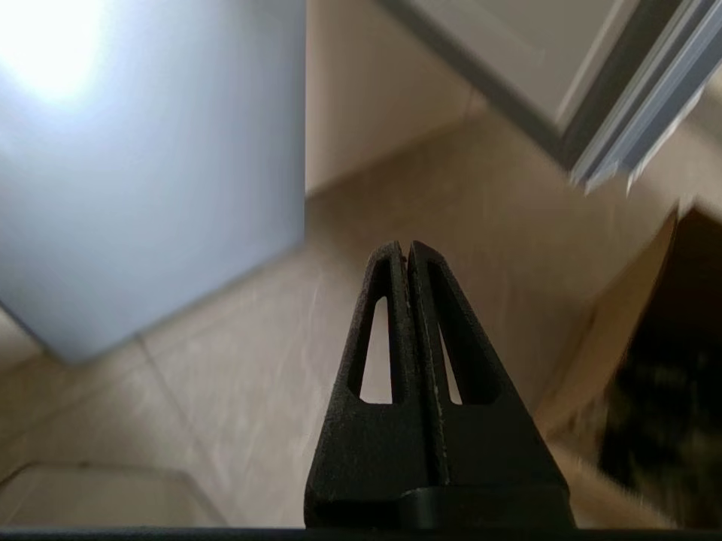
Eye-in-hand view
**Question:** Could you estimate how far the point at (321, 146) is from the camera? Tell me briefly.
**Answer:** From where the picture was taken, the point at (321, 146) is about 119.5 cm away.

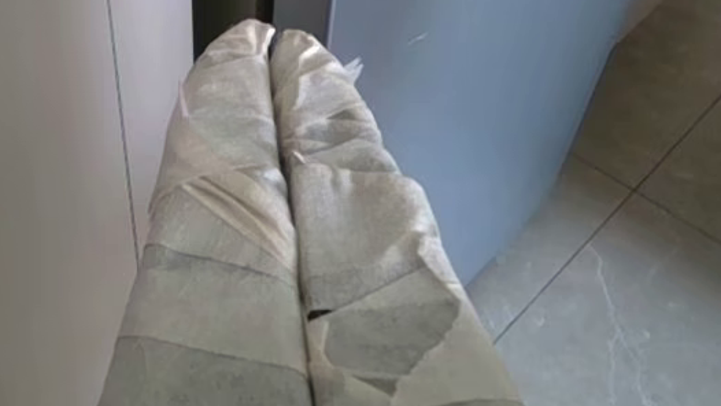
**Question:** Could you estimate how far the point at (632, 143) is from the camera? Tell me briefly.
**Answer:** From where the picture was taken, the point at (632, 143) is about 157.5 cm away.

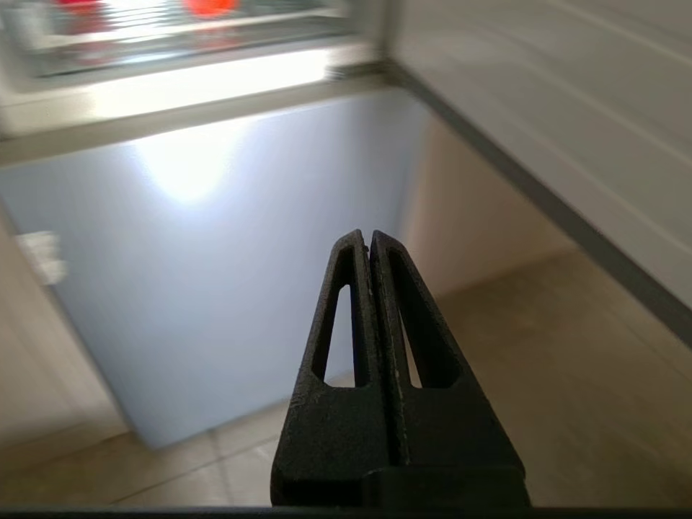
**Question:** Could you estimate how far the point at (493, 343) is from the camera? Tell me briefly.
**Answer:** From where the picture was taken, the point at (493, 343) is about 135.1 cm away.

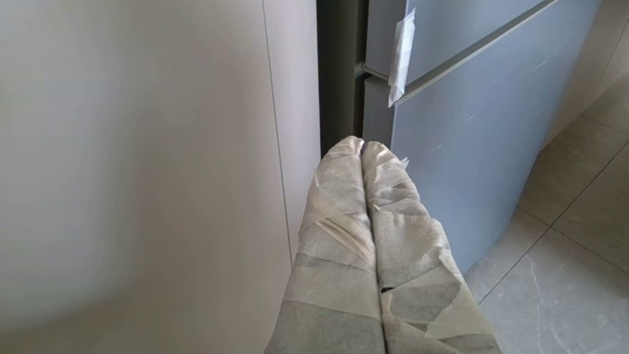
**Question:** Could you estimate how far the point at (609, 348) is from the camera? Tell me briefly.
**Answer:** From where the picture was taken, the point at (609, 348) is about 113.2 cm away.

